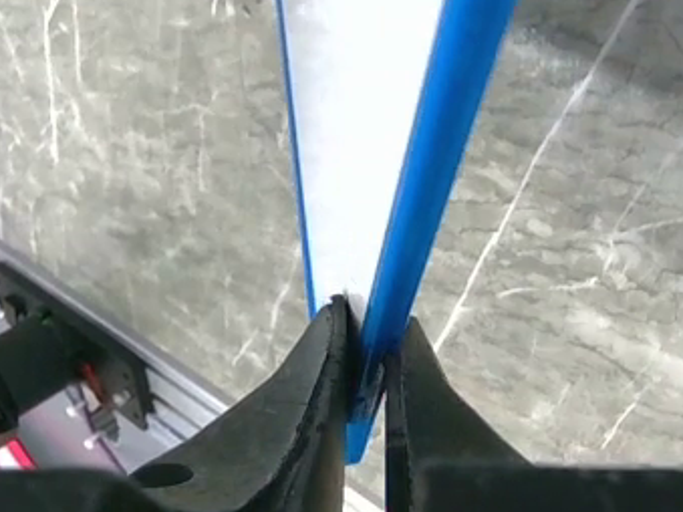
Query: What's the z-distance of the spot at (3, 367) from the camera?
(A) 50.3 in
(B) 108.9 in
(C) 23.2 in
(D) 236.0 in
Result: C
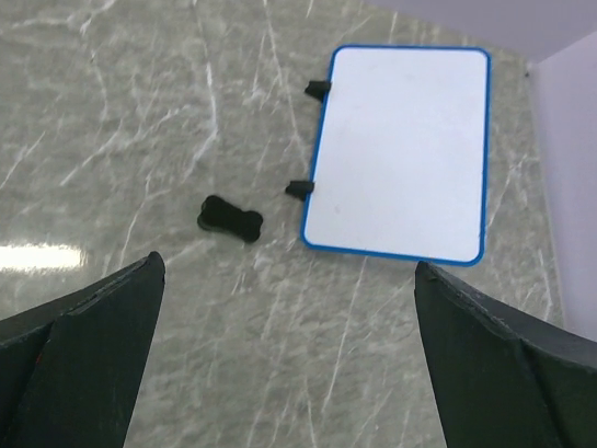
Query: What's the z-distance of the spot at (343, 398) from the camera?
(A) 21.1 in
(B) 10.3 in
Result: A
